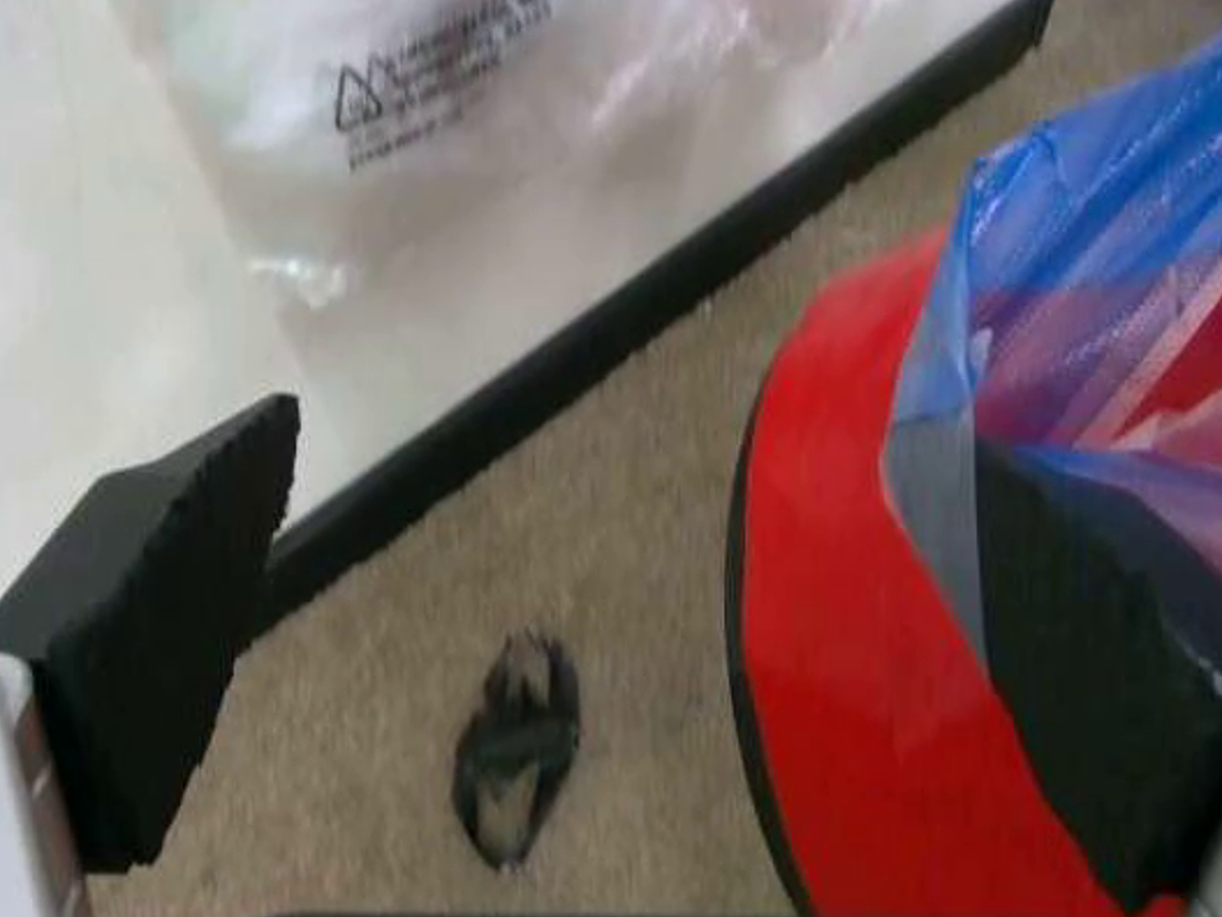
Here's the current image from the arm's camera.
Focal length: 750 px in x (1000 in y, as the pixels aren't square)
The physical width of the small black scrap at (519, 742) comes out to 6 centimeters.
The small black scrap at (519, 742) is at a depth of 43 centimeters.
